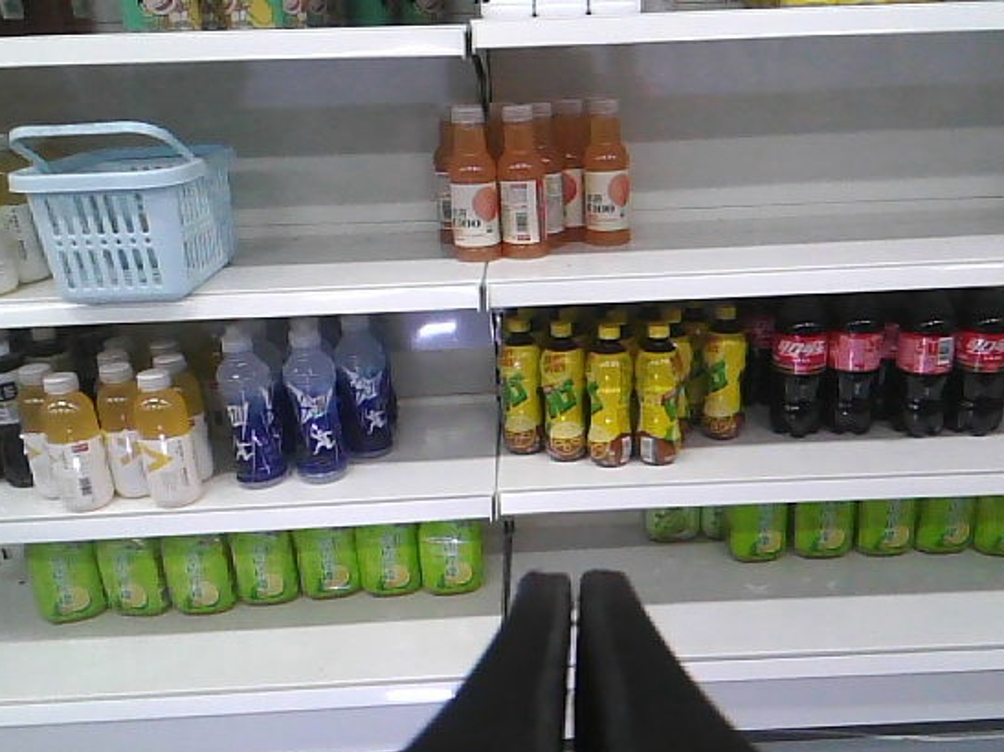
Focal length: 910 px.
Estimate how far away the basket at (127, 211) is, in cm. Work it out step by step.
Real size ≈ 23.9 cm
Edge pixels: (33, 215), (229, 207)
Apparent size = √((229 - 33)² + (215 - 207)²) = 196 px
Distance = focal length × real size / apparent size = 910 × 23.9 / 196 = 111.0 cm
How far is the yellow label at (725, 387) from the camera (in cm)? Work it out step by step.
Real size ≈ 10.8 cm
Edge pixels: (725, 334), (725, 417)
Apparent size = 417 - 334 = 83 px
Distance = focal length × real size / apparent size = 910 × 10.8 / 83 = 118.4 cm
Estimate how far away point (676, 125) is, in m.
1.25
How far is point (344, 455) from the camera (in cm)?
113.3
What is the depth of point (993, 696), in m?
1.36
